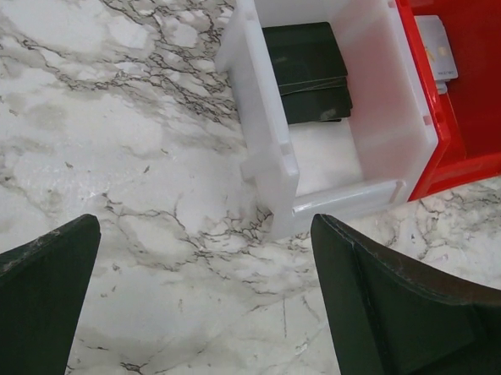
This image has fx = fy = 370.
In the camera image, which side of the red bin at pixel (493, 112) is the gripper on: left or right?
left
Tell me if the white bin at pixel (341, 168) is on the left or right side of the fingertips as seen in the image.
right
